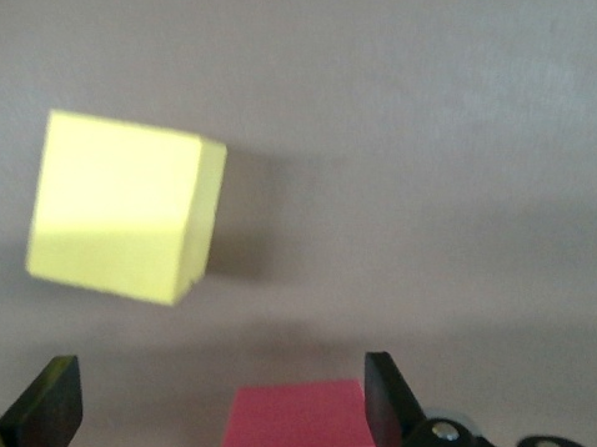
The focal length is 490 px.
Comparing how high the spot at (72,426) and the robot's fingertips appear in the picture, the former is lower.
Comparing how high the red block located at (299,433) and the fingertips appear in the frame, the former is lower.
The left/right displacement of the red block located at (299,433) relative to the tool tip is 2.7 cm to the right.
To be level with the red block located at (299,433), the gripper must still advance 1.4 cm.
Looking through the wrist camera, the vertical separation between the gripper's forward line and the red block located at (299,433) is 3.6 cm down.
